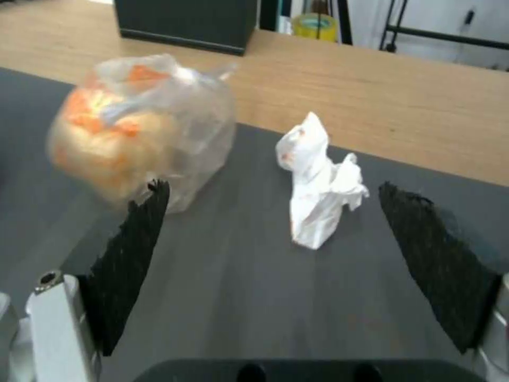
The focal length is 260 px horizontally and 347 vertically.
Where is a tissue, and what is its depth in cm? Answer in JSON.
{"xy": [321, 186], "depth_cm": 18.5}
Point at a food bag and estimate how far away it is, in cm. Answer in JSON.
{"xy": [143, 133], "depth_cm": 15.3}
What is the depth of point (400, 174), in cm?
24.4
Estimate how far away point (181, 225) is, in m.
0.188
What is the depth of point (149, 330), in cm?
14.4
